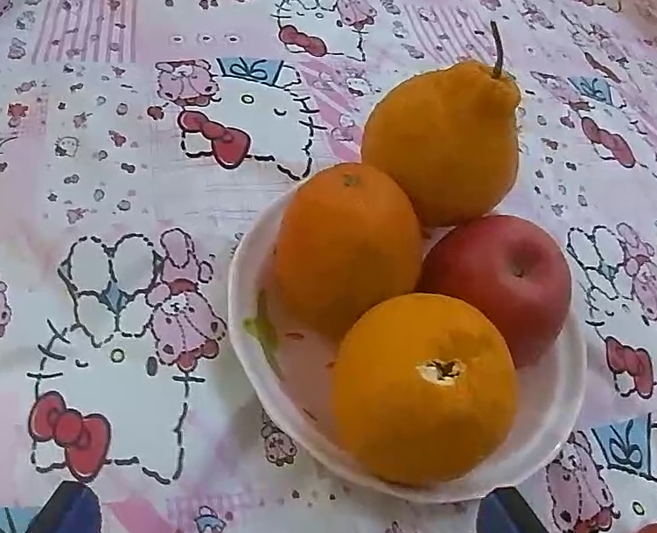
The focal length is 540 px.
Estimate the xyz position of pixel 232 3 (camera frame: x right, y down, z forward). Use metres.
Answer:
(-0.081, -0.240, 0.439)

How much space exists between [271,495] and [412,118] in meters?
0.191

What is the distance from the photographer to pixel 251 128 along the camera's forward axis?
0.352 metres

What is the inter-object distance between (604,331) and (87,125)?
36.2 cm

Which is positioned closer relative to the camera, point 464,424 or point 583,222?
point 464,424

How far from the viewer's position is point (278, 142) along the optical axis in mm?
348

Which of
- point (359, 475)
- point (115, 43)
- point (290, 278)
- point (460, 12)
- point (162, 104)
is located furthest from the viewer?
point (460, 12)

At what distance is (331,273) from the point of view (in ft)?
0.776

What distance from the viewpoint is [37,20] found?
0.369 metres

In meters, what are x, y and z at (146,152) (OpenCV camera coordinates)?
(-0.112, -0.074, 0.320)

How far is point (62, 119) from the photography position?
0.320 m

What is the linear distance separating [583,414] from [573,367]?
3.4cm

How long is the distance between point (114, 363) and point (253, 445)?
7.8 centimetres

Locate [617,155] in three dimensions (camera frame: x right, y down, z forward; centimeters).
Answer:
(25.2, -10.4, 41.8)

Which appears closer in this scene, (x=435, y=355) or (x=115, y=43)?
(x=435, y=355)

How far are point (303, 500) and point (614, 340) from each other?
22.8 centimetres

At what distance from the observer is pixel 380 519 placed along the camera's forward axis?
225 millimetres

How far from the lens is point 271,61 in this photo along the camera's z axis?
405mm

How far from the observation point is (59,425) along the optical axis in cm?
21.3

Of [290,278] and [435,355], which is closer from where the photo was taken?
[435,355]

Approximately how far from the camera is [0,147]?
0.297 meters

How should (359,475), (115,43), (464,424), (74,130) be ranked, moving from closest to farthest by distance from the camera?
(464,424) → (359,475) → (74,130) → (115,43)

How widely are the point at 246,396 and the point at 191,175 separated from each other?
0.145 m
